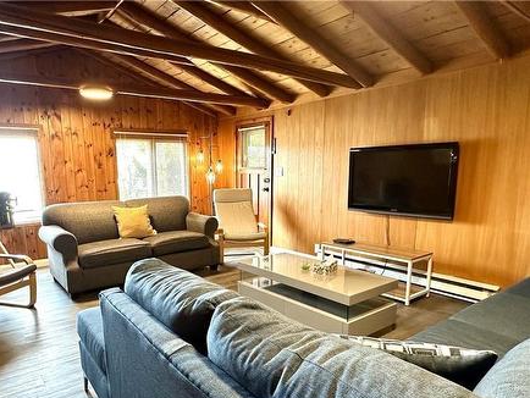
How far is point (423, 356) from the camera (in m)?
0.849
